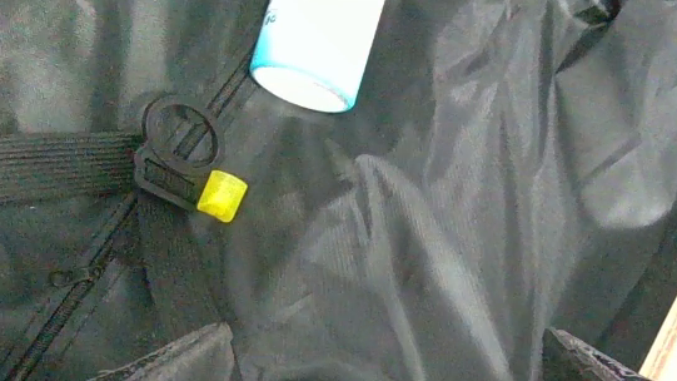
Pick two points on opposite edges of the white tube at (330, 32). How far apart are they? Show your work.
Actual span ≈ 4.3 cm
Edges: (266, 13), (371, 44)
Span in pixels = √((371 - 266)² + (44 - 13)²) = 109 px
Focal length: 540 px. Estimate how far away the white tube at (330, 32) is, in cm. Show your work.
Depth = focal length · actual span / span in pixels = 540 · 4.3 / 109 = 21.3 cm
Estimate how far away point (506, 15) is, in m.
0.278
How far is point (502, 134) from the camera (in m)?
0.278
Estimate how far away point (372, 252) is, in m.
0.245
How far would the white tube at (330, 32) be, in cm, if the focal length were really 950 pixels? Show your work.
Depth = focal length · actual span / span in pixels = 950 · 4.3 / 109 = 37.5 cm
